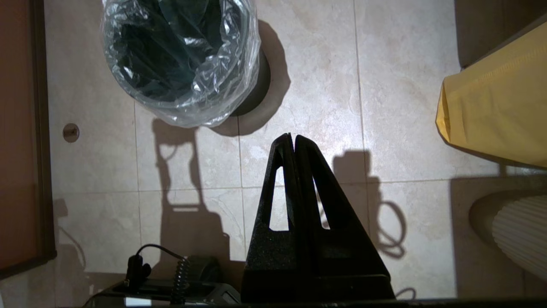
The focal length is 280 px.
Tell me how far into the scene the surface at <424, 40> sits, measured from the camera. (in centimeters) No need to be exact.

61 centimeters

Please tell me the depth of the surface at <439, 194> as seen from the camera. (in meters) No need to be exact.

0.61 meters

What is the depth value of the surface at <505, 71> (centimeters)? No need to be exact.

40 centimeters

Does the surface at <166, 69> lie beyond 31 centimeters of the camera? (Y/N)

Y

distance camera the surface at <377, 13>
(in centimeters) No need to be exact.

63 centimeters

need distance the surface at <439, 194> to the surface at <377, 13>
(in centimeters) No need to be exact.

44 centimeters

